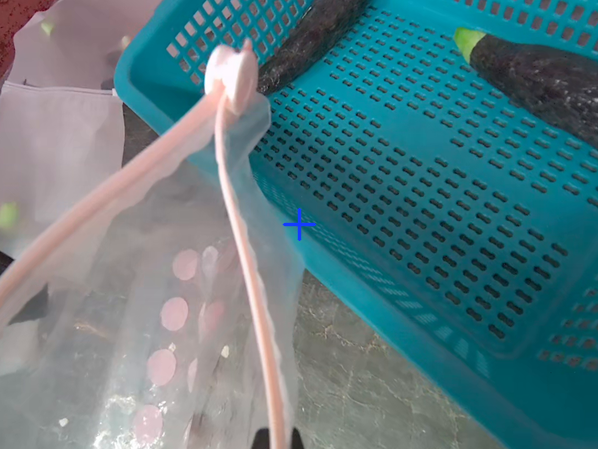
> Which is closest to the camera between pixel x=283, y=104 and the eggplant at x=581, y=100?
eggplant at x=581, y=100
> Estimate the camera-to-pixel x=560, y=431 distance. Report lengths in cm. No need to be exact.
14
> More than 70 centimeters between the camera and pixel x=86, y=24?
no
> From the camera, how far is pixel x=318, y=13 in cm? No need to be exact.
32
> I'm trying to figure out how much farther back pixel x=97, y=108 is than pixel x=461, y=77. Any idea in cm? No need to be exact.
8
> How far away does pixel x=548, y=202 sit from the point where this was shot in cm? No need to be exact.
25
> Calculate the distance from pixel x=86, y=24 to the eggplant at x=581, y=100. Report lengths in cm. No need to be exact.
50
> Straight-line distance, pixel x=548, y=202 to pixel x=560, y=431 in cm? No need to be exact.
16
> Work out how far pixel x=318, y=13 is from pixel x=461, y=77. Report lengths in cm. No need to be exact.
13
